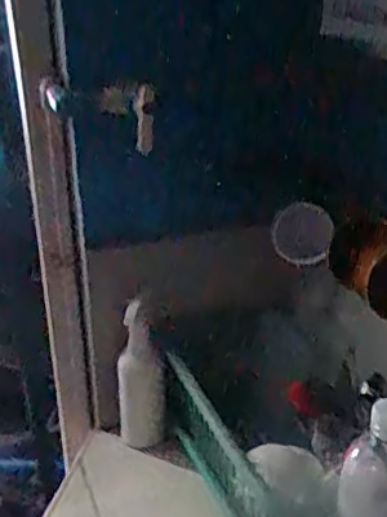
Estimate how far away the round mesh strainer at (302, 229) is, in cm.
86.0
